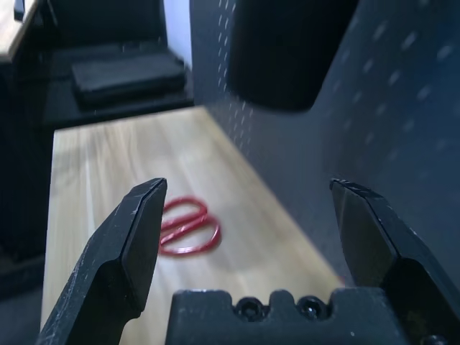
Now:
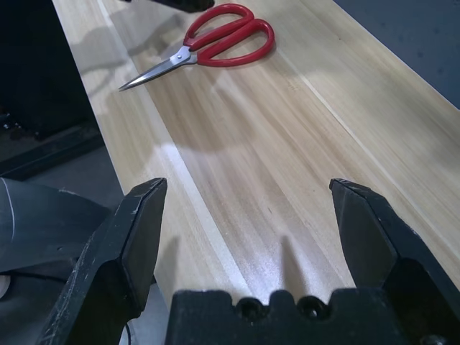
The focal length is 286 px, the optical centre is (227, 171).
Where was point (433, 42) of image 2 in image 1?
[344, 262]
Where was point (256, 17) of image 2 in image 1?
[208, 211]
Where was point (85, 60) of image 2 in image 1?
[56, 233]
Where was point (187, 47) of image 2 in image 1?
hidden
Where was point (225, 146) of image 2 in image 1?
out of view
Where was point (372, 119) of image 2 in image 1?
hidden
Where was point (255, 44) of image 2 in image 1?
[204, 236]
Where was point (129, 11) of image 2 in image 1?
[109, 191]
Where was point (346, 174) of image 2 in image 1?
out of view
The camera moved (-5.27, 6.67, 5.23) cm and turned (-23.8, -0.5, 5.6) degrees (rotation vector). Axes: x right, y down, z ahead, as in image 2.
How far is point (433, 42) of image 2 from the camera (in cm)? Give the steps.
Same point in image 1: (344, 262)
Lens distortion: small
With the camera's turn undone = (344, 262) rotated by (23.8, 0.5, -5.6) degrees = (345, 129)
Parallax in x = 345 − 433 = -88 px
Pixels from centre = 345 − 227 = 118 px
Depth = (focal length × move right − pixels from centre × move ahead) ÷ parallax = (286 × (-5.27) − 118 × 5.23) ÷ (-88) = (-1507.22 − 617.14) ÷ (-88) = -2124.36 ÷ (-88) = 24.1 cm
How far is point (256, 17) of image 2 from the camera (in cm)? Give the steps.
Same point in image 1: (208, 211)
Lens distortion: small
With the camera's turn undone = (208, 211) rotated by (23.8, 0.5, -5.6) degrees = (208, 92)
Parallax in y = 92 − 17 = 75 px
Pixels from centre = 92 − 171 = -79 px
Depth = (focal length × move down − pixels from centre × move ahead) ÷ parallax = (286 × 6.67 − (-79) × 5.23) ÷ 75 = (1907.62 − (-413.17)) ÷ 75 = 2320.79 ÷ 75 = 30.9 cm
